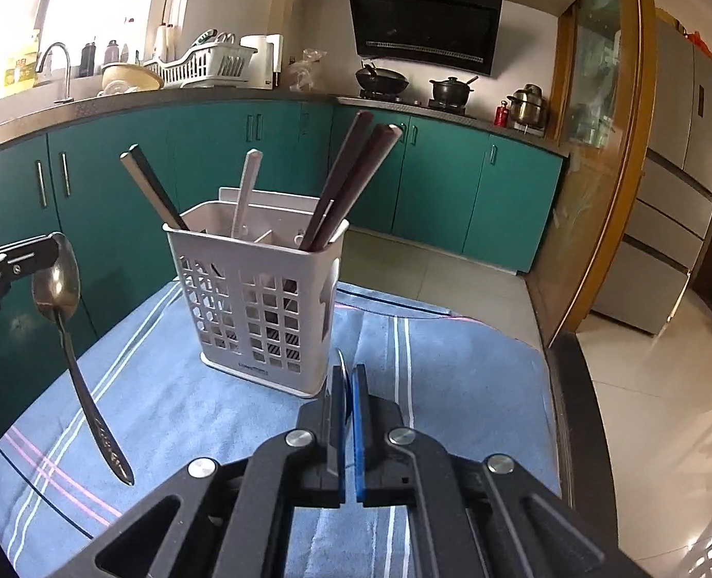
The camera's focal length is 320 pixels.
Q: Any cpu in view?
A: No.
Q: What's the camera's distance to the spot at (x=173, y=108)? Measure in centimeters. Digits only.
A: 64
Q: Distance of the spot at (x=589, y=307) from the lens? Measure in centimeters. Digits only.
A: 121
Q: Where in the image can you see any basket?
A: (x=252, y=312)
